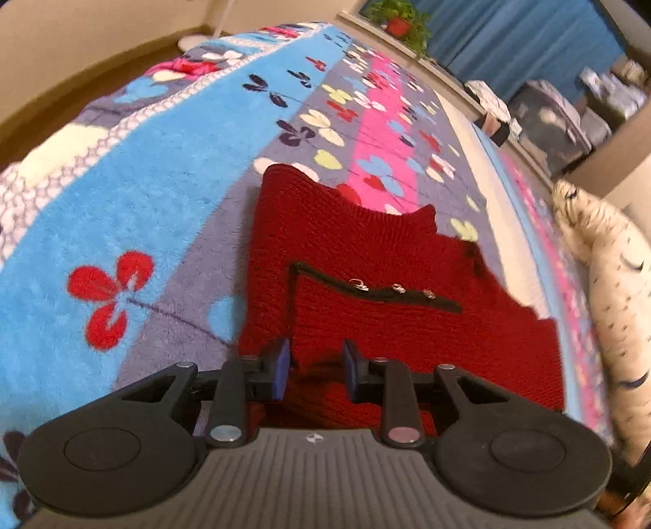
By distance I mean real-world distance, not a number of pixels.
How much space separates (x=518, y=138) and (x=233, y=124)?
6.945ft

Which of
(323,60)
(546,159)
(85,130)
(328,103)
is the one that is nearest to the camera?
(85,130)

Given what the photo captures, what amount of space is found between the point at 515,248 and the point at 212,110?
2.027 feet

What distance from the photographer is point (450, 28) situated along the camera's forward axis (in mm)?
1511

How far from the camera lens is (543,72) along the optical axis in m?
1.484

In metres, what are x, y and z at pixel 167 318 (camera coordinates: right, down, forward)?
(-0.090, 0.027, 0.163)

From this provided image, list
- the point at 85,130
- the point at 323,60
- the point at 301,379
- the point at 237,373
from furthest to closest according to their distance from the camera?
the point at 323,60
the point at 85,130
the point at 301,379
the point at 237,373

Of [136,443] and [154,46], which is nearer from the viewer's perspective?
[136,443]

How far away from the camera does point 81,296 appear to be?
0.451 ft

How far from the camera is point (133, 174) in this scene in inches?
7.64

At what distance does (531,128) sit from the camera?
152.6cm

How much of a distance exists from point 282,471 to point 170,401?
38mm

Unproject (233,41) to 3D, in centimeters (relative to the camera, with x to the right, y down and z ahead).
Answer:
(-15.7, -42.3, 41.8)

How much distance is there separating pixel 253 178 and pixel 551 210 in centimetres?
154.7

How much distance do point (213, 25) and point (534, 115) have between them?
2.170m

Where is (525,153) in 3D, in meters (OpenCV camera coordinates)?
(1.370, -0.794, 1.562)

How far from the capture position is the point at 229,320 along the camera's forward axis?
18.4cm

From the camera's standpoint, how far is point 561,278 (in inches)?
28.65

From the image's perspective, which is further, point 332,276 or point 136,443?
point 332,276

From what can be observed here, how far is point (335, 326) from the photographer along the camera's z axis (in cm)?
17.9

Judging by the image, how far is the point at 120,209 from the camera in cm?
17.6

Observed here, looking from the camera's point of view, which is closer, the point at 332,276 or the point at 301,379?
the point at 301,379

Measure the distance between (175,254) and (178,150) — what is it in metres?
0.107
